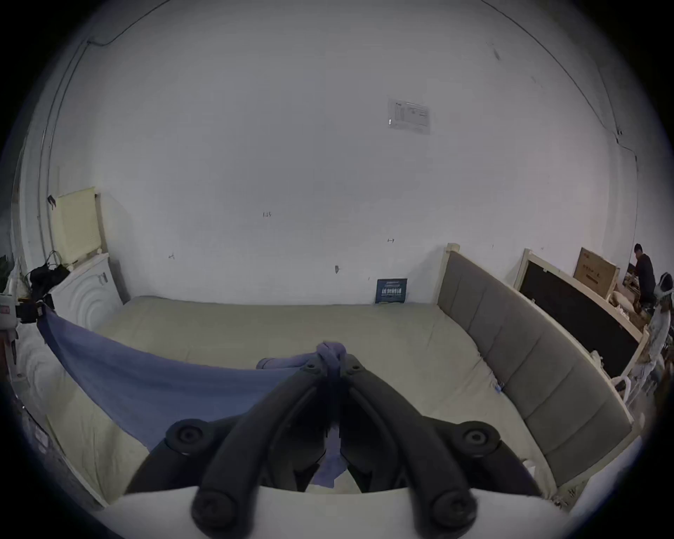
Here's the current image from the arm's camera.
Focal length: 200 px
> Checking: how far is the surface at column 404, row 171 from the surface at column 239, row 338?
Straight line: 1.06 meters.
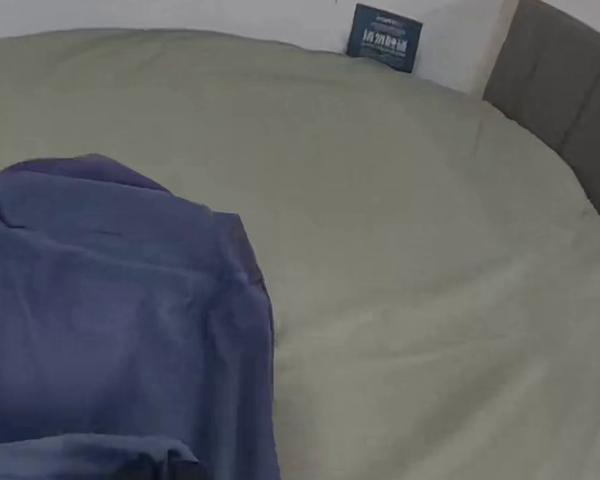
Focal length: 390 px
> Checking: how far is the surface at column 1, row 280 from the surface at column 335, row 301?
Straight line: 0.24 meters.
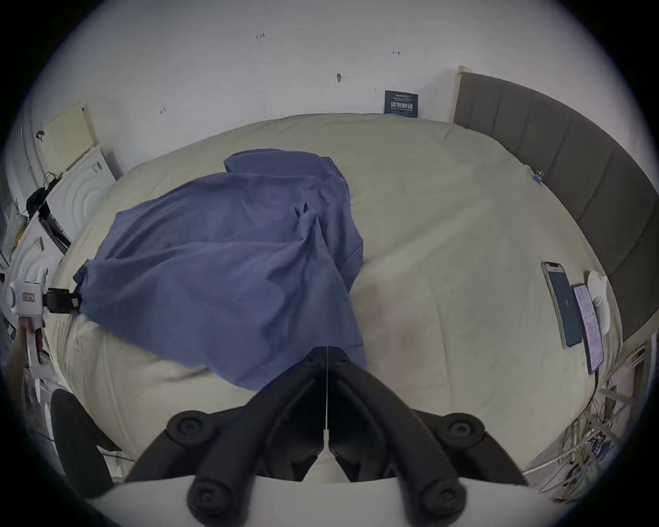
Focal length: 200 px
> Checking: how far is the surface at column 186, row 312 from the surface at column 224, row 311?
Straight line: 0.05 meters.
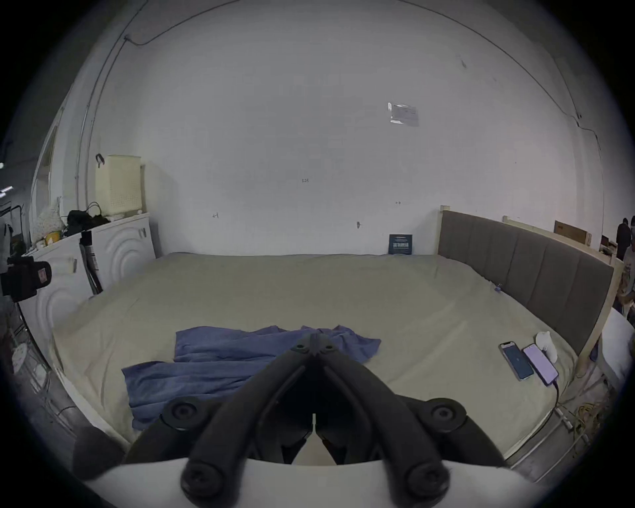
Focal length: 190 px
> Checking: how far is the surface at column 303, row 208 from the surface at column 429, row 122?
Straight line: 1.11 meters.
